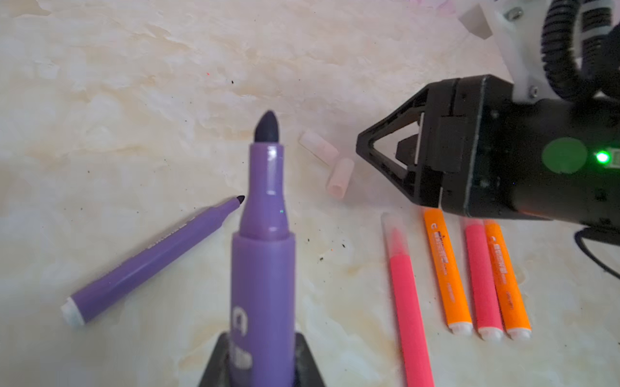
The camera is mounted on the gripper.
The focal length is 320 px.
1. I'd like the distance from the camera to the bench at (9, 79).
~0.197 metres.
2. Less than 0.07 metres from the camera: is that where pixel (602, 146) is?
Nope.
